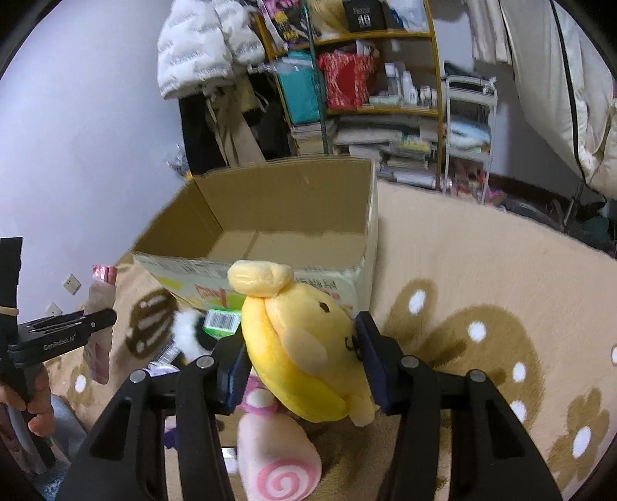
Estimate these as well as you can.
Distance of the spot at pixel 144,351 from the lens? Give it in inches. The spot at pixel 144,351 sits about 10 in away.
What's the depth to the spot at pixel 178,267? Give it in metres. Estimated at 0.19 m.
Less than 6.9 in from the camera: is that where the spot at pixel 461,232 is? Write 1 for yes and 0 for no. 0
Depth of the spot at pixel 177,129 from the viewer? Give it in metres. Close to 1.03 m.
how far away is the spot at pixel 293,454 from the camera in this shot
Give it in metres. About 0.11 m from the camera.
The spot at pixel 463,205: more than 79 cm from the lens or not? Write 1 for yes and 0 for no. 0
